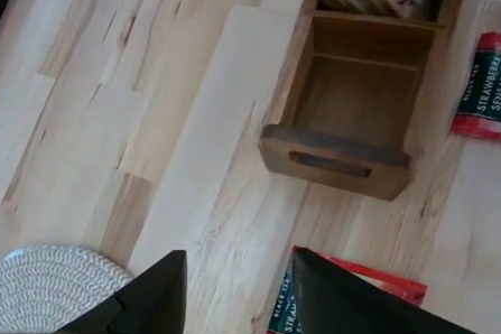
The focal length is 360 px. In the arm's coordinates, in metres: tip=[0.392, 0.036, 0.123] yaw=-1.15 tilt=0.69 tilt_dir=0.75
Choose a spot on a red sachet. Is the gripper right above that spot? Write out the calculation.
Red sachet: pixel (286, 318)
Where the gripper would land: (277, 292)
Offset right in the image ≈ 0.005 m
Offset up in the image ≈ -0.016 m
Image right, in the arm's axes = (cos(yaw), sin(yaw)) = (cos(-1.15), sin(-1.15)) = (0.408, -0.913)
Image up, in the arm's axes = (-sin(yaw), cos(yaw)) = (0.913, 0.408)
Move = offset right × image right + offset up × image up = 0.005 × (0.408, -0.913) + (-0.016) × (0.913, 0.408) = (-0.013, -0.011) m
New position = tip + move = (0.392, 0.036) + (-0.013, -0.011) = (0.379, 0.025) m
Distance to move = √((-0.013)² + (-0.011)²) = 0.017 m
Lined up (within 0.02 m)? 0.017 < 0.02, so yes
